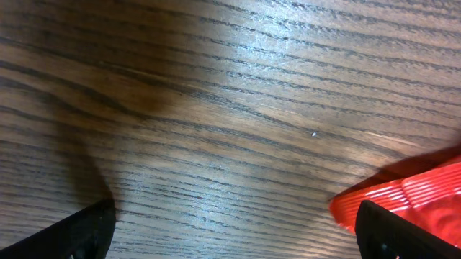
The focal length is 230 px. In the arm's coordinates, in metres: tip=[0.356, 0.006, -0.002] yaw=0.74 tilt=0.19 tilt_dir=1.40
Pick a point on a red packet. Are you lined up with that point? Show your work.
Red packet: at (421, 197)
Going straight down, the gripper lands at: (226, 197)
Error right in the image ~ 0.097 m
Error up in the image ~ -0.006 m
Image right, in the arm's axes = (cos(yaw), sin(yaw)) = (cos(0.74), sin(0.74)) = (0.738, 0.674)
Image up, in the arm's axes = (-sin(yaw), cos(yaw)) = (-0.674, 0.738)
Move = error right * image right + error up * image up = 0.097 * (0.738, 0.674) + (-0.006) * (-0.674, 0.738) = (0.076, 0.061) m
Target = tip + move = (0.356, 0.006) + (0.076, 0.061) = (0.432, 0.067) m
Distance to move = sqrt(0.076**2 + 0.061**2) = 0.097 m
Lined up (within 0.02 m)? 0.097 >= 0.02, so no
